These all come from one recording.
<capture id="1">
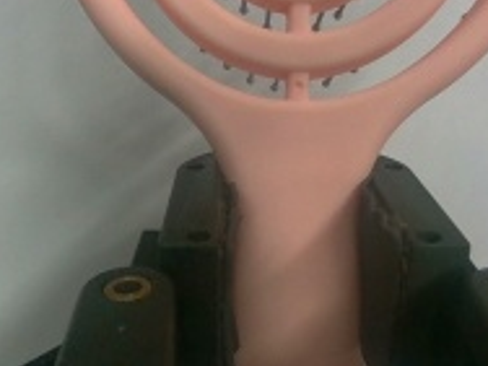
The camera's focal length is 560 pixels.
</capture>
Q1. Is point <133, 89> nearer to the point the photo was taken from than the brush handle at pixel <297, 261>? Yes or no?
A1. no

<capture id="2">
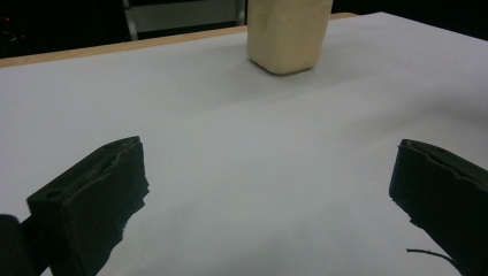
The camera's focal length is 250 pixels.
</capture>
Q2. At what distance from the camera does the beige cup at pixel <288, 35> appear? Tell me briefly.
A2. Approximately 28.5 centimeters.

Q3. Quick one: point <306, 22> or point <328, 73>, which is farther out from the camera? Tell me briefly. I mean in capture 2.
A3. It would be point <328, 73>.

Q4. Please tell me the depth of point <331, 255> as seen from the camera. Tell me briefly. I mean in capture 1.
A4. I'd say 7.8 centimeters.

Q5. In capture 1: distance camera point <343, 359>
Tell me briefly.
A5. That's 8.1 centimeters.

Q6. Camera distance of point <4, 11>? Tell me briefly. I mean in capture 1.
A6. Roughly 16.6 centimeters.

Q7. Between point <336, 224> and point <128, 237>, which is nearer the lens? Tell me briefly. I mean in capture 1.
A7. That's point <336, 224>.

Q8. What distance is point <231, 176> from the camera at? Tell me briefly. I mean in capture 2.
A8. I'd say 19.3 centimeters.

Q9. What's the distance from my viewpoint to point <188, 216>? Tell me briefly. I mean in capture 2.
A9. Somewhere near 16.5 centimeters.

